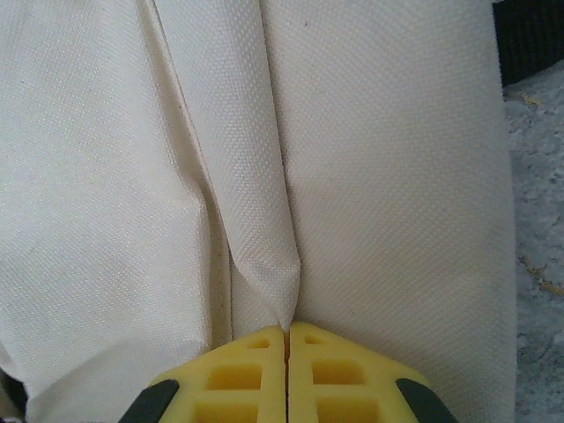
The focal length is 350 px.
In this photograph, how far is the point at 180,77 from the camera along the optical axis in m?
0.090

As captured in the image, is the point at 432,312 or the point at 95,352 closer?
the point at 432,312

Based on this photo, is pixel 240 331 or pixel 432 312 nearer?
pixel 432 312

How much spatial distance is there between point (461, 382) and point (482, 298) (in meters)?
0.020

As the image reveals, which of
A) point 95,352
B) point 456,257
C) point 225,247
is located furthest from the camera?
point 95,352

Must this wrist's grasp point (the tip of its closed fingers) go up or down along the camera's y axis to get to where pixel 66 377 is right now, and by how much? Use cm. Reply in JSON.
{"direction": "down", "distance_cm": 2.6}

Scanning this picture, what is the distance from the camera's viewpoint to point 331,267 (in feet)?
0.279

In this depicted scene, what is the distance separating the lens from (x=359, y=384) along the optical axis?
0.225ft

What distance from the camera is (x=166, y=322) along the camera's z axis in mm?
106

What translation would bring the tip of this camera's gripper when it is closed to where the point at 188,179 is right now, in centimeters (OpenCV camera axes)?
(-2.8, -4.5, 0.4)

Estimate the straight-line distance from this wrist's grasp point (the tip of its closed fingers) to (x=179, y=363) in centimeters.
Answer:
3.7

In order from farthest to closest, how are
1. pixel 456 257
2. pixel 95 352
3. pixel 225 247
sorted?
1. pixel 95 352
2. pixel 225 247
3. pixel 456 257

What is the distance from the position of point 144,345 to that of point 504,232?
4.25 inches

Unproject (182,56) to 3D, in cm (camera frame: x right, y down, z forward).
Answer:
(-2.5, -3.9, 8.6)

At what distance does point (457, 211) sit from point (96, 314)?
0.378ft

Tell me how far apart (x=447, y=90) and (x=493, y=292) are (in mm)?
44

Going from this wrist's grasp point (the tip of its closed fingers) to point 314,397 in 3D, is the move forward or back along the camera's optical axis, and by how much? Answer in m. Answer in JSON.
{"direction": "back", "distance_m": 0.035}

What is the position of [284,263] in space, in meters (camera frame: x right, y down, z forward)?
(0.000, 0.013, 0.087)

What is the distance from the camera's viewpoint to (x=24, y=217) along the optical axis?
123mm

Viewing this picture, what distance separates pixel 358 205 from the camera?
0.079 m

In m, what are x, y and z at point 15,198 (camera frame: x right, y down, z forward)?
(-0.098, -0.005, 0.125)

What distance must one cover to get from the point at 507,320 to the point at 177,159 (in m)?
0.090

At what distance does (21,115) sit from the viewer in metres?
0.121

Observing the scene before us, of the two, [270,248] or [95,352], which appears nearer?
[270,248]

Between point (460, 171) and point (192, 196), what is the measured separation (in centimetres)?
6.7

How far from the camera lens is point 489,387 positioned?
76 millimetres

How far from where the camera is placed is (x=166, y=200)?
10.2 centimetres
